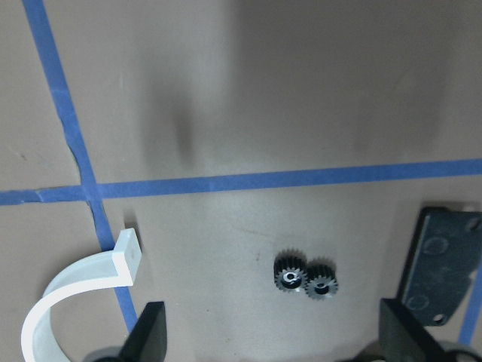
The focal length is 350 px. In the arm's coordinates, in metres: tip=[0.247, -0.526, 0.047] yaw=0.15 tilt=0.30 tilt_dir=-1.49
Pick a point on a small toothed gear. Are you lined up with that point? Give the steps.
Small toothed gear: at (321, 286)
Where the gripper would land: (265, 234)
Gap right in the image ≈ 0.036 m
Gap up in the image ≈ -0.036 m
Image right, in the arm's axes = (cos(yaw), sin(yaw)) = (cos(0.15), sin(0.15)) = (0.989, 0.149)
Image up, in the arm's axes = (-sin(yaw), cos(yaw)) = (-0.149, 0.989)
Move = gap right × image right + gap up × image up = 0.036 × (0.989, 0.149) + (-0.036) × (-0.149, 0.989) = (0.041, -0.030) m
Target = tip + move = (0.247, -0.526) + (0.041, -0.030) = (0.288, -0.556) m
Length of the move = √(0.041² + (-0.030)²) = 0.051 m
Lined up (within 0.02 m)? 0.051 ≥ 0.02, so no
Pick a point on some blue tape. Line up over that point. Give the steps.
Blue tape: at (42, 43)
Where the gripper would land: (265, 234)
Gap right in the image ≈ -0.108 m
Gap up in the image ≈ 0.113 m
Image right, in the arm's axes = (cos(yaw), sin(yaw)) = (cos(0.15), sin(0.15)) = (0.989, 0.149)
Image up, in the arm's axes = (-sin(yaw), cos(yaw)) = (-0.149, 0.989)
Move = gap right × image right + gap up × image up = -0.108 × (0.989, 0.149) + 0.113 × (-0.149, 0.989) = (-0.124, 0.096) m
Target = tip + move = (0.247, -0.526) + (-0.124, 0.096) = (0.123, -0.430) m
Length of the move = √((-0.124)² + 0.096²) = 0.157 m
Already lined up (within 0.02 m)? 0.157 ≥ 0.02, so no
